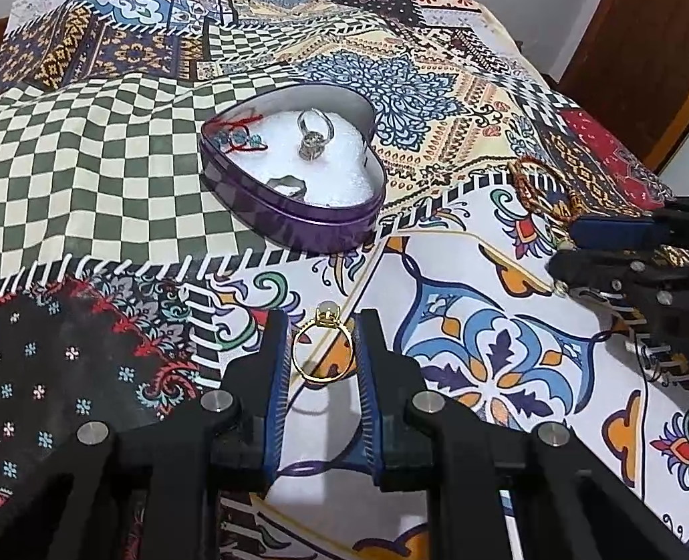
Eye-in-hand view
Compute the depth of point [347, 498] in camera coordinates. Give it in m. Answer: 0.125 m
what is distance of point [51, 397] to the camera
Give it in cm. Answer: 12.7 cm
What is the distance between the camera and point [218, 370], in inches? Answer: 6.2 in
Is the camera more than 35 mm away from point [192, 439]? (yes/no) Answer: yes
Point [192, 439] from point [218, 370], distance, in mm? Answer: 91 mm
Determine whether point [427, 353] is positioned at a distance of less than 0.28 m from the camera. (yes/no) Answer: yes
